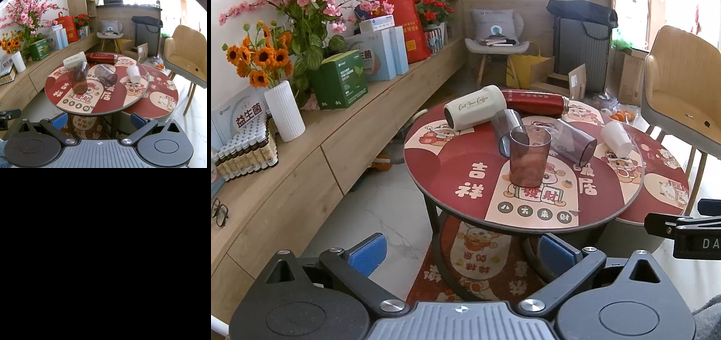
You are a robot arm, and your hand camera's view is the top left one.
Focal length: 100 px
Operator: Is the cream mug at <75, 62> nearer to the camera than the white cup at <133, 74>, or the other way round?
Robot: white cup
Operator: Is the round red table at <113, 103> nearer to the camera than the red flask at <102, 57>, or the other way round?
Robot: round red table
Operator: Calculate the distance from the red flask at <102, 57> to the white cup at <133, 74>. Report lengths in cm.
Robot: 24.4
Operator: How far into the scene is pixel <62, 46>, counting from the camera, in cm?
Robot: 100.6
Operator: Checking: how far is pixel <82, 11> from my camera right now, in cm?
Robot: 121.7
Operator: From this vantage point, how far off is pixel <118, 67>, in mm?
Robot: 539
